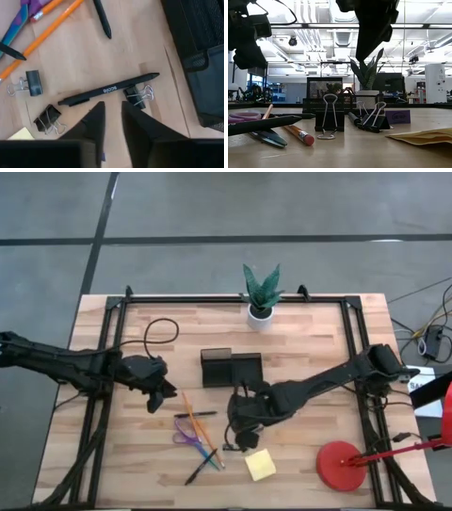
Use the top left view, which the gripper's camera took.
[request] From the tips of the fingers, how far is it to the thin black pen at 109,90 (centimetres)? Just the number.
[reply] 9.5
